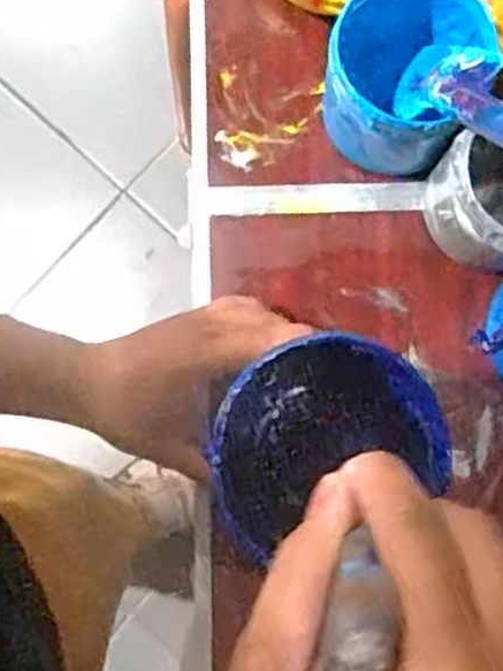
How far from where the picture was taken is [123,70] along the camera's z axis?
1652 millimetres

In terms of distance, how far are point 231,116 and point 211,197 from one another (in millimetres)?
54

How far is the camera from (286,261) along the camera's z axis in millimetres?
502

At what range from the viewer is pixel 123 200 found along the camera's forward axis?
3.997 feet

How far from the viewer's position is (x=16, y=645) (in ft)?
1.415

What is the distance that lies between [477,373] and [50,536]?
0.885ft

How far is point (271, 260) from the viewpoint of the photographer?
0.502m

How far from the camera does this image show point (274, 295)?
50.2 centimetres

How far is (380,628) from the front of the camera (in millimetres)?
176

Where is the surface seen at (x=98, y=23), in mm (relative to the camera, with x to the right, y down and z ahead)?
(-305, -618, 1591)

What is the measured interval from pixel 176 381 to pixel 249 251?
0.367 feet

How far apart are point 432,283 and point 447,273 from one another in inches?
0.46

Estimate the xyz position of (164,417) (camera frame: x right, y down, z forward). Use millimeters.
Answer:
(-43, 39, 432)

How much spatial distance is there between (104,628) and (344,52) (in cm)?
37.6

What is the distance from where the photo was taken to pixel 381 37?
1.516 ft

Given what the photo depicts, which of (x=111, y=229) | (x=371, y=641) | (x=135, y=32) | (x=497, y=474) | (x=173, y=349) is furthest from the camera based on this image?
(x=135, y=32)

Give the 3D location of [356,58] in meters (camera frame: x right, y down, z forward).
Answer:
(0.063, -0.167, 0.478)

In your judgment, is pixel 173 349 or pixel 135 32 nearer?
pixel 173 349

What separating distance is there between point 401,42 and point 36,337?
0.262 m

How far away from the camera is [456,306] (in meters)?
0.508

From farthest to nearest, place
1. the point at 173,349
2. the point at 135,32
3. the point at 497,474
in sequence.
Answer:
the point at 135,32 → the point at 497,474 → the point at 173,349

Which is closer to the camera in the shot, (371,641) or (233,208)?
(371,641)
